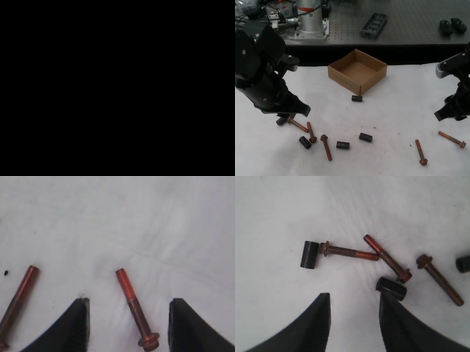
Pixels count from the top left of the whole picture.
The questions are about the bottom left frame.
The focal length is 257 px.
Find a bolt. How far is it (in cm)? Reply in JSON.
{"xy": [139, 319], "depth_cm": 23.1}
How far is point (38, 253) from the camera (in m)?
0.229
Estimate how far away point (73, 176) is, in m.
0.239
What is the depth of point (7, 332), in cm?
21.5
